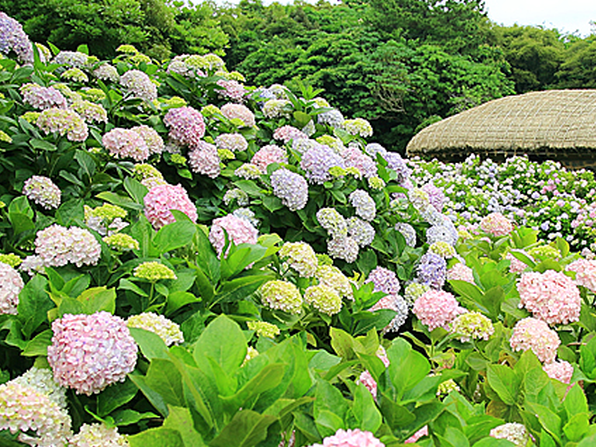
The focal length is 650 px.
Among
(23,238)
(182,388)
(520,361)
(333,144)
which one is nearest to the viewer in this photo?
(182,388)

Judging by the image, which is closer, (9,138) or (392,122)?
(9,138)

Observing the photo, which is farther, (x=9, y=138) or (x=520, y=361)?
(x=9, y=138)

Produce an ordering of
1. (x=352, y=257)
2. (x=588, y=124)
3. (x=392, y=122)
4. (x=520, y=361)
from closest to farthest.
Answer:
(x=520, y=361), (x=352, y=257), (x=588, y=124), (x=392, y=122)

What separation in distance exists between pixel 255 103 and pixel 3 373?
8.45 ft

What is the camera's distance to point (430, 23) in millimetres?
26116

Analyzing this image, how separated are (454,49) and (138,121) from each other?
24.7m

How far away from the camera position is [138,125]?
2.99 m

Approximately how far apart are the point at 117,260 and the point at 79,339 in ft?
1.80

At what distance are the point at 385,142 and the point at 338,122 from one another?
19.8m

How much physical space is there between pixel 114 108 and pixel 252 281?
1585 millimetres

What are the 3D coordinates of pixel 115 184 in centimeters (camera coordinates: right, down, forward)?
(-65, -13, 252)

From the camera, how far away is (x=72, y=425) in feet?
4.47

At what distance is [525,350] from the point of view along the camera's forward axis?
1.57 m

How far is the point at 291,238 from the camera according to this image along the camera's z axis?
2.75 meters

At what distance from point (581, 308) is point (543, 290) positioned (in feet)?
0.48

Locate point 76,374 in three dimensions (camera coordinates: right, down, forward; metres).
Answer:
(-0.41, 0.28, 1.28)

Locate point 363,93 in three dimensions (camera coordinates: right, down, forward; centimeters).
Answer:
(227, -436, 2234)

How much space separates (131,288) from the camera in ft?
5.34

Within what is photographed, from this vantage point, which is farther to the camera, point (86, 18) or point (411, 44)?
point (411, 44)

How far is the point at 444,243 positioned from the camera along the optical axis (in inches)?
110

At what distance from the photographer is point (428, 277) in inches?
102

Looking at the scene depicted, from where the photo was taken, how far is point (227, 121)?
127 inches
